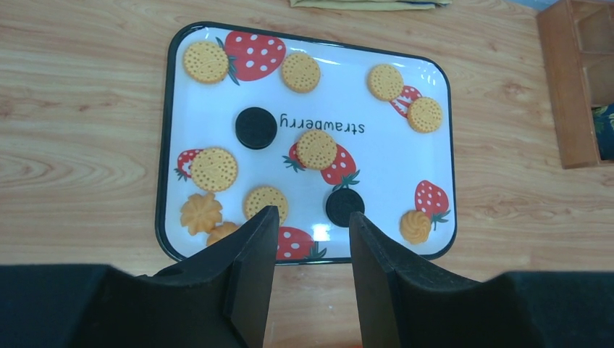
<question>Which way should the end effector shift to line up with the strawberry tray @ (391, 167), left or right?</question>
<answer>Right</answer>
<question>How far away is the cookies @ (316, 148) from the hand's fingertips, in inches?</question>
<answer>Approx. 8.8 inches</answer>
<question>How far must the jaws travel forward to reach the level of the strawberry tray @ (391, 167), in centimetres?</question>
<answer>Approx. 18.6 centimetres</answer>
